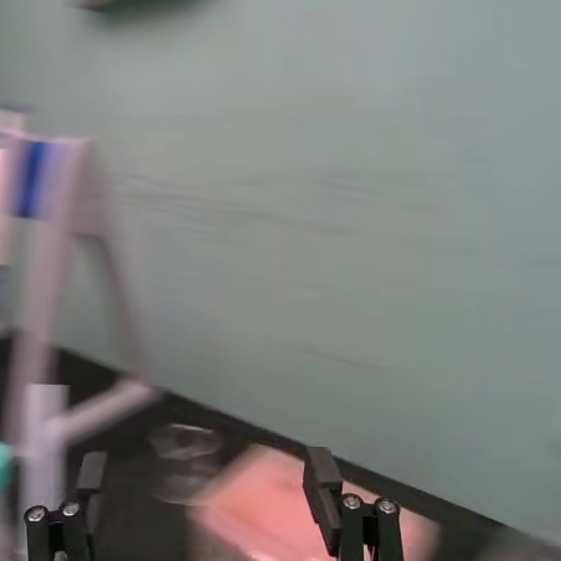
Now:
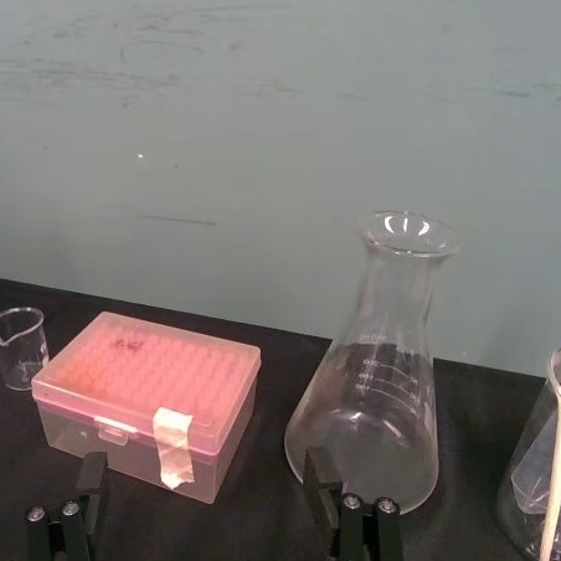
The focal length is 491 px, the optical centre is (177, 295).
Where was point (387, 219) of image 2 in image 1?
out of view
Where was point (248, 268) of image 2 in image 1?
[403, 414]
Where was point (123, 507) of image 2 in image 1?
out of view
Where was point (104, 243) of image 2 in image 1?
[256, 364]
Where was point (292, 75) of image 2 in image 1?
[466, 232]
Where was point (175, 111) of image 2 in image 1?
[342, 253]
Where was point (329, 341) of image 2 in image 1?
[497, 520]
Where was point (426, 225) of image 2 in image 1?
out of view
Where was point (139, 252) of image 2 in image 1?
[289, 378]
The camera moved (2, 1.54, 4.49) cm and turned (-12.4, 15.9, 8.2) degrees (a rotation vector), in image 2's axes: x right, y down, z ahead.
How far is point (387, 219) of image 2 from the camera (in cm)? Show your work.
In image 1: out of view, so can't triangulate
Depth by eye ≈ 23.1 cm
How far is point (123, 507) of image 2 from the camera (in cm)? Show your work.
In image 1: out of view, so can't triangulate
Depth by eye ≈ 27.0 cm
